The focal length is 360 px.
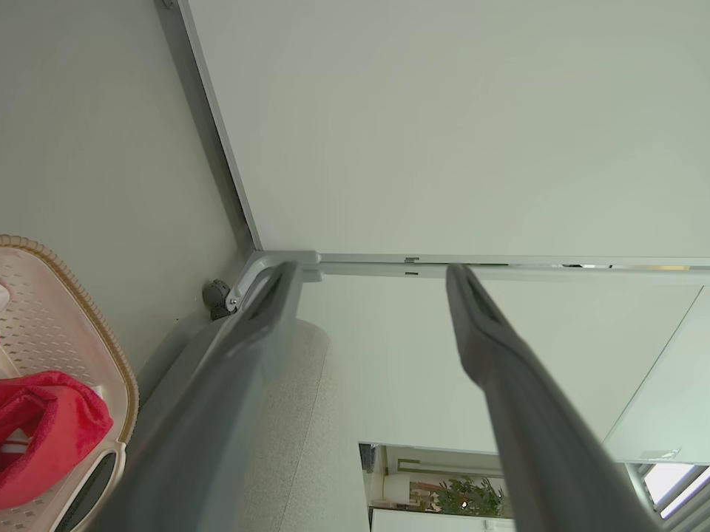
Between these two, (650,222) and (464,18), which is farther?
(650,222)

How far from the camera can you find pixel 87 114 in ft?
1.749

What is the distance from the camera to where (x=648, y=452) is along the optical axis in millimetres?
1381

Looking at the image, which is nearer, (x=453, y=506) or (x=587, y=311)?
(x=587, y=311)

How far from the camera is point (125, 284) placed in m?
0.620

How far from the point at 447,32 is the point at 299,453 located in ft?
2.385

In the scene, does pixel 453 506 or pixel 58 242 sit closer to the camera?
pixel 58 242

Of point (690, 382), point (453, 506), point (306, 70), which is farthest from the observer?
point (453, 506)

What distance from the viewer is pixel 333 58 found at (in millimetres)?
654

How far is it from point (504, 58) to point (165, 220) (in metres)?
0.701

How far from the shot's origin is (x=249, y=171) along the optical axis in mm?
833

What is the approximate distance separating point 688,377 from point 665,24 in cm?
108.0

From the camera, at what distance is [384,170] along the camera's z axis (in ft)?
2.577

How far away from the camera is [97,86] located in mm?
546

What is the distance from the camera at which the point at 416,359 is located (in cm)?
118.2

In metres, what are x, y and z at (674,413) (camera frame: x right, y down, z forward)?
(1.120, 0.519, 1.212)

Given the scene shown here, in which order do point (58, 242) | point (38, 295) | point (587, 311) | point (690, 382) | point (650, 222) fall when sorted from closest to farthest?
point (38, 295) < point (58, 242) < point (650, 222) < point (587, 311) < point (690, 382)

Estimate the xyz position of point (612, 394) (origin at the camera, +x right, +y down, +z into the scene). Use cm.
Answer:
(86.0, 43.2, 117.8)

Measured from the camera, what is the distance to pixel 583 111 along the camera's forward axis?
25.59 inches

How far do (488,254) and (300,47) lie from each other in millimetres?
621

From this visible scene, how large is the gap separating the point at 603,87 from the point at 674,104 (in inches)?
5.44

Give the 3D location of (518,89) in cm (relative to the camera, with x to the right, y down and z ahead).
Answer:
(30.0, -32.5, 64.1)

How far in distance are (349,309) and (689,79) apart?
90.1 centimetres
